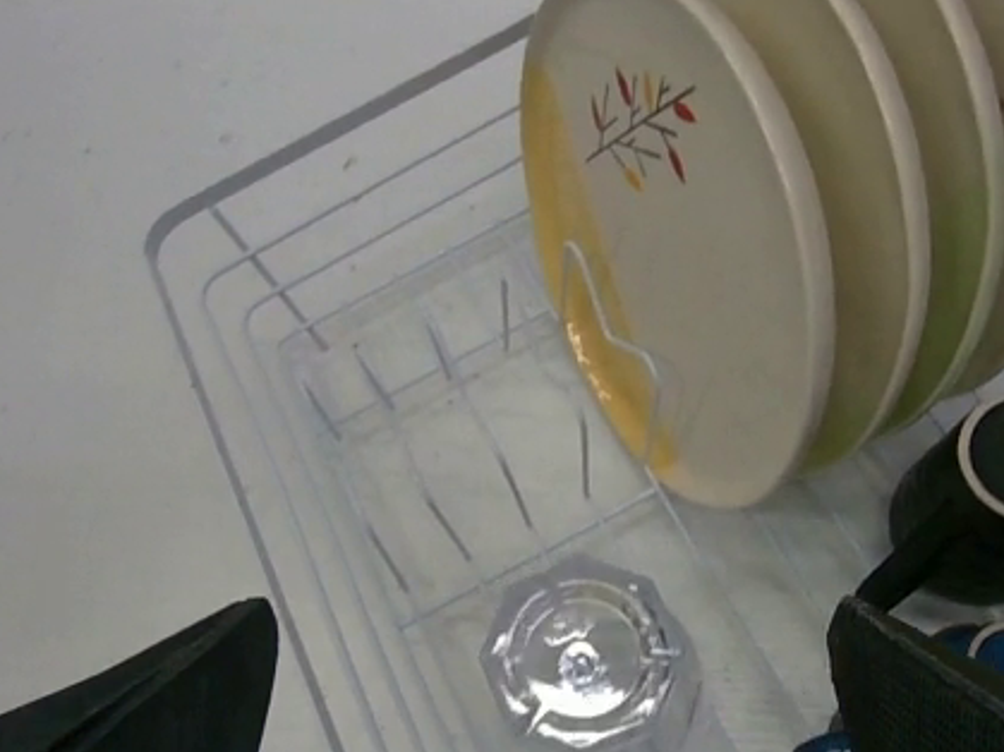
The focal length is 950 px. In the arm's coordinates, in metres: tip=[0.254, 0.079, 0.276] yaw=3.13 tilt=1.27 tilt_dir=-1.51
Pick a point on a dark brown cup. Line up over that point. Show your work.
Dark brown cup: pixel (995, 506)
Going straight down, the gripper lands at: (661, 729)
Gap right in the image ≈ 0.114 m
Gap up in the image ≈ 0.069 m
Image right, in the arm's axes = (cos(yaw), sin(yaw)) = (cos(3.13), sin(3.13)) = (-1.000, 0.012)
Image up, in the arm's axes = (-sin(yaw), cos(yaw)) = (-0.012, -1.000)
Move = gap right × image right + gap up × image up = 0.114 × (-1.000, 0.012) + 0.069 × (-0.012, -1.000) = (-0.115, -0.068) m
Goal = tip + move = (0.254, 0.079) + (-0.115, -0.068) = (0.139, 0.011) m
Length of the move = √((-0.115)² + (-0.068)²) = 0.134 m
Lined up before the move (within 0.02 m)? 0.134 ≥ 0.02, so no
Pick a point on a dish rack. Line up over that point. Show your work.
Dish rack: pixel (420, 451)
Going straight down, the gripper lands at: (661, 729)
Gap right in the image ≈ -0.125 m
Gap up in the image ≈ 0.150 m
Image right, in the arm's axes = (cos(yaw), sin(yaw)) = (cos(3.13), sin(3.13)) = (-1.000, 0.012)
Image up, in the arm's axes = (-sin(yaw), cos(yaw)) = (-0.012, -1.000)
Move = gap right × image right + gap up × image up = -0.125 × (-1.000, 0.012) + 0.150 × (-0.012, -1.000) = (0.123, -0.151) m
Goal = tip + move = (0.254, 0.079) + (0.123, -0.151) = (0.377, -0.072) m
Length of the move = √(0.123² + (-0.151)²) = 0.195 m
Lined up before the move (within 0.02 m)? 0.195 ≥ 0.02, so no
